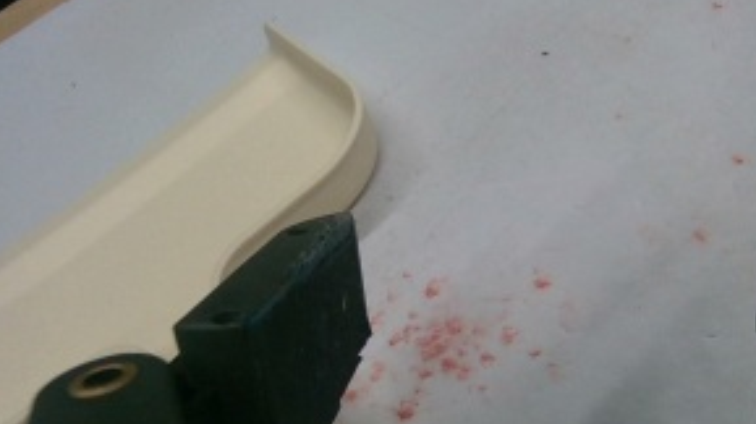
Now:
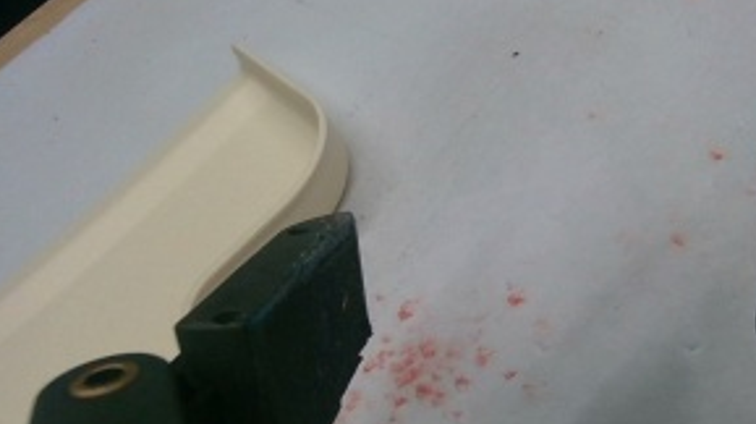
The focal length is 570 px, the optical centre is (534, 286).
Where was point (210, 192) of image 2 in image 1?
[235, 165]
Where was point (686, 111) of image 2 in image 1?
[710, 117]
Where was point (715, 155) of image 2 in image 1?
[736, 160]
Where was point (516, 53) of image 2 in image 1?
[545, 53]
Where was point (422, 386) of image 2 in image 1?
[448, 360]
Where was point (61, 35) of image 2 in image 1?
[82, 4]
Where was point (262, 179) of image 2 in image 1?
[290, 156]
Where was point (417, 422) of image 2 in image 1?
[442, 394]
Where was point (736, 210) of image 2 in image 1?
[755, 211]
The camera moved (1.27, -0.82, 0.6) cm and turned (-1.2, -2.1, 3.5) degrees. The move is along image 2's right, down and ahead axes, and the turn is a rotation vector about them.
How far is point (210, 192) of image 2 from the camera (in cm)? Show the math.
Same point in image 1: (235, 165)
Lens distortion: small
Without the rotation = (235, 165) rotated by (1.2, 2.1, -3.5) degrees = (253, 172)
Parallax in x = 253 − 210 = 43 px
Pixels from centre = 253 − 534 = -281 px
Depth = (focal length × move right − pixels from centre × move ahead) ÷ parallax = (570 × 1.27 − (-281) × 0.6) ÷ 43 = (723.9 − (-168.6)) ÷ 43 = 892.5 ÷ 43 = 20.8 cm
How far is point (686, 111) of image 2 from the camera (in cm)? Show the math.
Same point in image 1: (710, 117)
Lens distortion: small
Without the rotation = (710, 117) rotated by (1.2, 2.1, -3.5) degrees = (723, 91)
Parallax in x = 723 − 686 = 37 px
Pixels from centre = 723 − 534 = 189 px
Depth = (focal length × move right − pixels from centre × move ahead) ÷ parallax = (570 × 1.27 − 189 × 0.6) ÷ 37 = (723.9 − 113.4) ÷ 37 = 610.5 ÷ 37 = 16.5 cm
